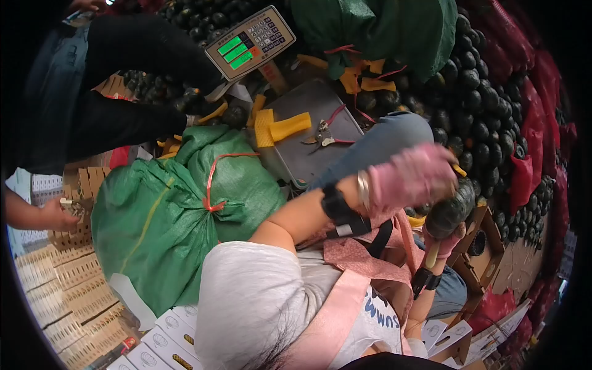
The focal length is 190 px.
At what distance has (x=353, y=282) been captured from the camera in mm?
205

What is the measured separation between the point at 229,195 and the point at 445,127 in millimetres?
840

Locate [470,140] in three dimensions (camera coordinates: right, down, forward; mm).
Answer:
(737, -193, 496)

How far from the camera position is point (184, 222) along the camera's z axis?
41.2 cm

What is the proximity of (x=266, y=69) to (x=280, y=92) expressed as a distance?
141 mm

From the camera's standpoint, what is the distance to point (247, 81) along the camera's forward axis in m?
0.726

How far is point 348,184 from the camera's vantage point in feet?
0.851

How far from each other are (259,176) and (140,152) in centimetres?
58.6

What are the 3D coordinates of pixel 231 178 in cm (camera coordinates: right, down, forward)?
(-17.9, -2.5, 53.7)

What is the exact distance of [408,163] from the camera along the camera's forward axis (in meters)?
0.207

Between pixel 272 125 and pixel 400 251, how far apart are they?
0.543 meters

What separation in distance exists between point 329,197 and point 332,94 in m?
0.498

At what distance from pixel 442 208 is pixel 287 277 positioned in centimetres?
23.8

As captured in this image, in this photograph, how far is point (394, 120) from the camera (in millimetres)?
286

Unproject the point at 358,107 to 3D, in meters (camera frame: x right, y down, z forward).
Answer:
(0.252, -0.305, 0.641)

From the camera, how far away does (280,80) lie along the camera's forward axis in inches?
24.58

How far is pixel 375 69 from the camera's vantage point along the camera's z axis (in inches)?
19.68

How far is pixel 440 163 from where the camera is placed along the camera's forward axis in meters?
0.187
